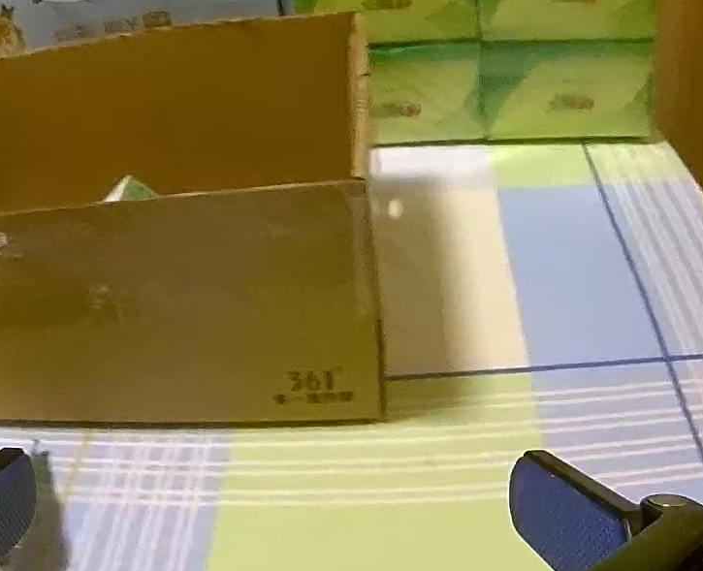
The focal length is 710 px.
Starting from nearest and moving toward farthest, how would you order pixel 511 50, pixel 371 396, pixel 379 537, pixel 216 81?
1. pixel 379 537
2. pixel 371 396
3. pixel 216 81
4. pixel 511 50

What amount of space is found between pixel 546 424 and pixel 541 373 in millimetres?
34

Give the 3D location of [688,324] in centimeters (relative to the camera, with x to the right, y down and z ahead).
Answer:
(18.8, 2.1, 37.4)

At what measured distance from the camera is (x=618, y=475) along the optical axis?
0.988 feet

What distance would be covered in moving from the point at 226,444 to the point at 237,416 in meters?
0.01

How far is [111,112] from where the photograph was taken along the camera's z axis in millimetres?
461

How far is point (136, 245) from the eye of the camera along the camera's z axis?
27.4 cm

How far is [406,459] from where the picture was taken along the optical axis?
0.32 metres

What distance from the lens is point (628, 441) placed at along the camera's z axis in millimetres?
316

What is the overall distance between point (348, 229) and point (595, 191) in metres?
0.28

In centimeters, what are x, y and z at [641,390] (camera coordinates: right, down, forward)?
(14.5, 5.2, 34.0)

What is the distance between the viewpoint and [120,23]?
0.51 m

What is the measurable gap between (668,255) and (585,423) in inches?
5.98

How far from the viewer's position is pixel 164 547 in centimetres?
28.9

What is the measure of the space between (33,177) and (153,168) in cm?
9.5

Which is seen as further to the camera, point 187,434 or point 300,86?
point 300,86

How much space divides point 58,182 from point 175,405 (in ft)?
0.81

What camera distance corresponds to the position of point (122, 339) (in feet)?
1.01

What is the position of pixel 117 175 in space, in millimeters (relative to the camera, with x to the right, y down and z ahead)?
(-165, -78, 493)

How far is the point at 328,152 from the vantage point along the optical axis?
19.03 inches

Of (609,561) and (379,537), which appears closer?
(609,561)

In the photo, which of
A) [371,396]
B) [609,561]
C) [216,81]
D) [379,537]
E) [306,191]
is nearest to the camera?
[609,561]
